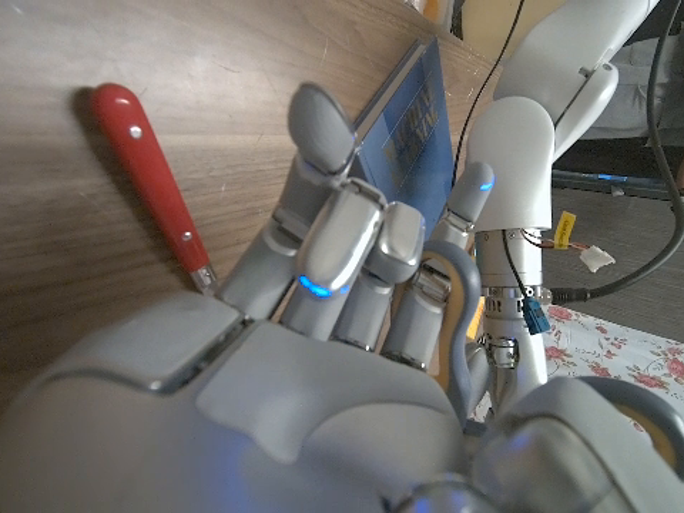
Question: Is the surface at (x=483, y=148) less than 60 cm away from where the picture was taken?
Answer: yes

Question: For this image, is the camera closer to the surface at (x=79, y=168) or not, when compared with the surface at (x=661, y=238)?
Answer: yes

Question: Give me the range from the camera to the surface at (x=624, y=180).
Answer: approximately 155.0 cm

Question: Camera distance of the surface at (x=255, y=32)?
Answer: approximately 19.8 cm

